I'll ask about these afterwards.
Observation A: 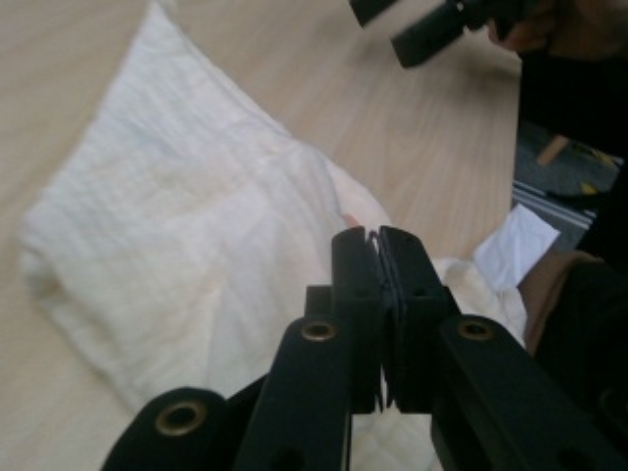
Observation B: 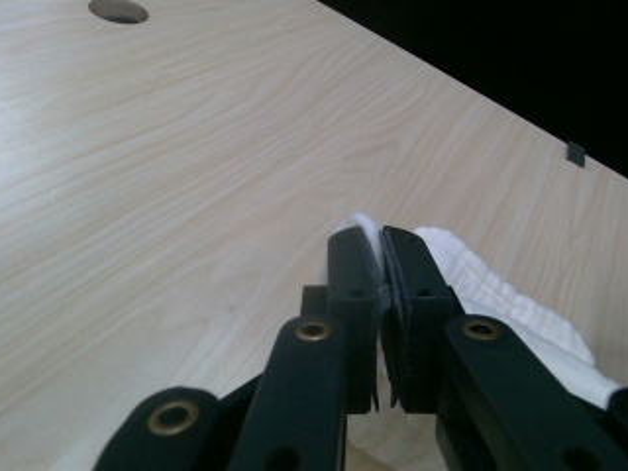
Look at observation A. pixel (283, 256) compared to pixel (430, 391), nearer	Pixel (430, 391)
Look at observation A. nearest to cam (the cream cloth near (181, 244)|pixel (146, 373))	Pixel (146, 373)
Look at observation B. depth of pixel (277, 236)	267 mm
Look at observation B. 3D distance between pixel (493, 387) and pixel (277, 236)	218 mm
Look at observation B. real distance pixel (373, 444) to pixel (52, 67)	332 mm
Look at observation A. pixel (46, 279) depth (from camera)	164 mm
